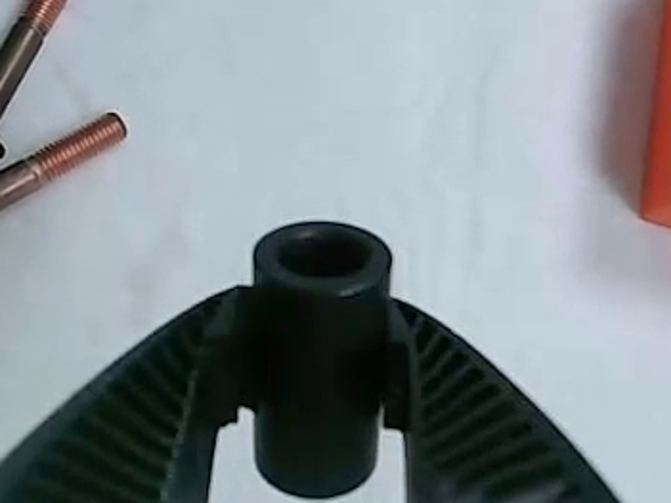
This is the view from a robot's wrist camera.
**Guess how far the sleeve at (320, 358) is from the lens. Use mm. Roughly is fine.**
around 131 millimeters

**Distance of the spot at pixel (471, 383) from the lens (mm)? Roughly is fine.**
around 116 millimeters

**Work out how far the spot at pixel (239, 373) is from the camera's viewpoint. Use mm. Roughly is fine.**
around 135 millimeters

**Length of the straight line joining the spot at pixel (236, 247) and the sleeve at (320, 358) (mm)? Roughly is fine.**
around 131 millimeters

